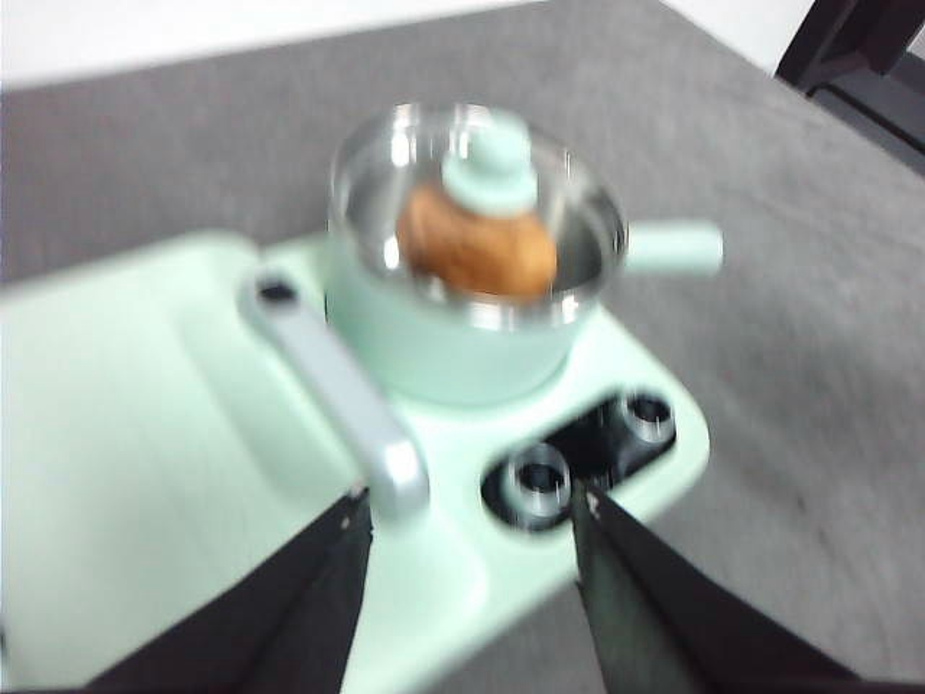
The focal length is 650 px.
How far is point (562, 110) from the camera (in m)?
0.678
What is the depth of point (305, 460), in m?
0.296
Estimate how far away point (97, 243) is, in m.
0.451
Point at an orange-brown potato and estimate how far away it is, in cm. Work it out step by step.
Location: (477, 242)
Opposite edges: (398, 226), (556, 270)
Size in the image = √((556 - 398)² + (270 - 226)²) = 164 px
Real size ≈ 9.0 cm
Depth = focal length · real size / size in the image = 650 · 9.0 / 164 = 35.7 cm
